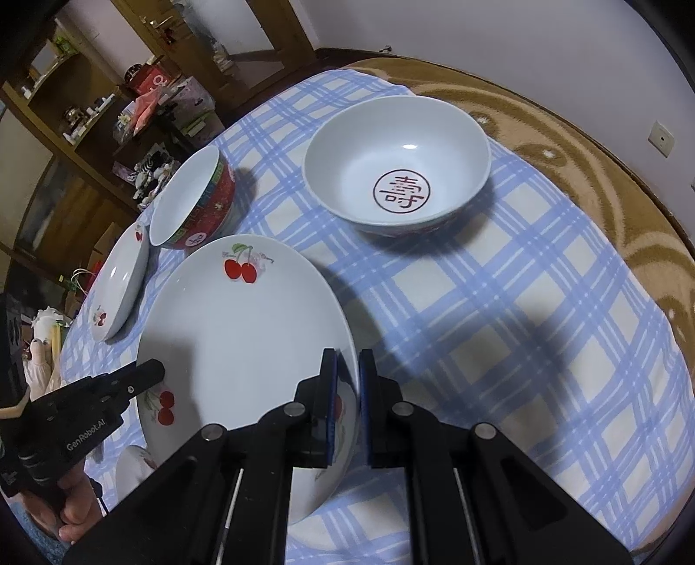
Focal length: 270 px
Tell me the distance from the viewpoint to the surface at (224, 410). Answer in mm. 157
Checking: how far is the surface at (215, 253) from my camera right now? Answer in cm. 17
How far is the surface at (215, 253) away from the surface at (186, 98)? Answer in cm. 140
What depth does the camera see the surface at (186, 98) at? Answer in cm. 92
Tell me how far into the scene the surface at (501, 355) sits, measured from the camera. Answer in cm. 12
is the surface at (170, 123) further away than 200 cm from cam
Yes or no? No.
